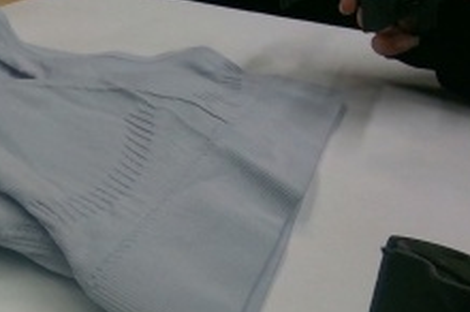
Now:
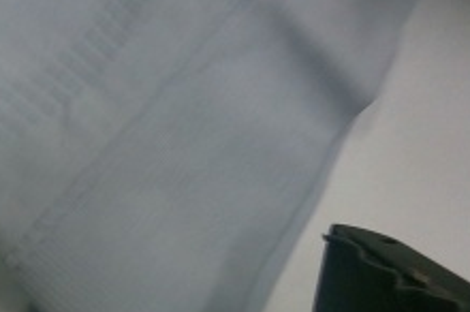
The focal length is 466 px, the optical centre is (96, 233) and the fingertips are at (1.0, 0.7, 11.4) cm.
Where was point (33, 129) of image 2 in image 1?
[94, 216]
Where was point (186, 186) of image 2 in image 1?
[191, 245]
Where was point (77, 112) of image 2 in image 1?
[119, 208]
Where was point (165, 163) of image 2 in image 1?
[176, 233]
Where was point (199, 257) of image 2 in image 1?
[207, 283]
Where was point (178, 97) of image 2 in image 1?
[177, 199]
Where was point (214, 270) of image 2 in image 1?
[218, 290]
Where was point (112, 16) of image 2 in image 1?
[131, 160]
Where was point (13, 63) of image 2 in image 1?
[77, 186]
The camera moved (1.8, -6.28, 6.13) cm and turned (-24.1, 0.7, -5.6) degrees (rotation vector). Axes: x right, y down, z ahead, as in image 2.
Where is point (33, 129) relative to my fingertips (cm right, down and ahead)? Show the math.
Same point in image 1: (94, 216)
Lens distortion: small
With the camera's turn undone = (94, 216) rotated by (24.1, -0.7, 5.6) degrees = (100, 4)
Disparity in y = 4 - 129 = -125 px
Pixels from centre = 4 - 233 = -229 px
Depth = (focal length * move down - pixels from centre * move ahead) / disparity = (466 * (-6.28) - (-229) * 6.13) / (-125) = (-2926.48 - (-1403.77)) / (-125) = -1522.71 / (-125) = 12.2 cm
Right of the camera = (x - centre x) * depth / focal length = (33 - 96) * 12.2 / 466 = -1.6 cm
Down from the camera = (y - centre y) * depth / focal length = (129 - 233) * 12.2 / 466 = -2.7 cm
From the fingertips = (right, down, depth) - fingertips = (-1.6, -2.7, 12.2) - (1.0, 0.7, 11.4) = (-2.6, -3.4, 0.8) cm
Between the fingers? no
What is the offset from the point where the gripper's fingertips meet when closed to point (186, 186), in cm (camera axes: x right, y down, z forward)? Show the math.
Same point in image 1: (191, 245)
Lens distortion: small
With the camera's turn undone = (191, 245) rotated by (24.1, -0.7, 5.6) degrees = (201, 50)
Disparity in y = 50 - 186 = -136 px
Pixels from centre = 50 - 233 = -183 px
Depth = (focal length * move down - pixels from centre * move ahead) / disparity = (466 * (-6.28) - (-183) * 6.13) / (-136) = (-2926.48 - (-1121.79)) / (-136) = -1804.69 / (-136) = 13.3 cm
Right of the camera = (x - centre x) * depth / focal length = (186 - 96) * 13.3 / 466 = 2.6 cm
Down from the camera = (y - centre y) * depth / focal length = (186 - 233) * 13.3 / 466 = -1.3 cm
From the fingertips = (right, down, depth) - fingertips = (2.6, -1.3, 13.3) - (1.0, 0.7, 11.4) = (1.6, -2.0, 1.9) cm
Between the fingers? no
